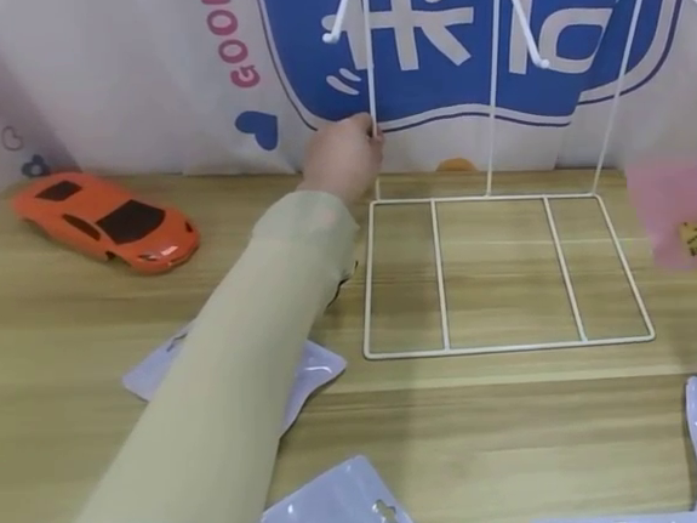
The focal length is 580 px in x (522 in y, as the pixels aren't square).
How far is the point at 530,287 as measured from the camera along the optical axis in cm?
53.5

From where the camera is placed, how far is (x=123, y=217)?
1.985ft

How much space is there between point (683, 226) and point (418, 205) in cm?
28.9

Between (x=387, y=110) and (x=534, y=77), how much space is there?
0.151 meters

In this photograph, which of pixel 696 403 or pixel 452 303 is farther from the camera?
pixel 452 303

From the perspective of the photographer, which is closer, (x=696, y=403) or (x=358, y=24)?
(x=696, y=403)

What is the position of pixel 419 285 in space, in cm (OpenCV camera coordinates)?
(6.6, 2.5, 55.2)

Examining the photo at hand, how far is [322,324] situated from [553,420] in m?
0.219

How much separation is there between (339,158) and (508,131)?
214 millimetres

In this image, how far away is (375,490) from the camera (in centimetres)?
43.2

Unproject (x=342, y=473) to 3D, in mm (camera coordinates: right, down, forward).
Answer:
(-1, 166, 443)

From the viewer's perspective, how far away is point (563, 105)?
56.3 centimetres

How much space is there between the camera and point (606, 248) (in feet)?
1.820

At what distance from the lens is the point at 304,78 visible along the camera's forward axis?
1.825 ft

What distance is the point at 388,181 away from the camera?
2.126 feet

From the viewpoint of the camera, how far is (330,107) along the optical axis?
1.880 ft

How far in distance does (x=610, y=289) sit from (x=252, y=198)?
38.1cm

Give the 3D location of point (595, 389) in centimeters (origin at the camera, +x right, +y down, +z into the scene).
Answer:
(19.9, 11.8, 45.5)

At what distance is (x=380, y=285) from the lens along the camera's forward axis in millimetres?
555

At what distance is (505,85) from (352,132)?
0.164 m
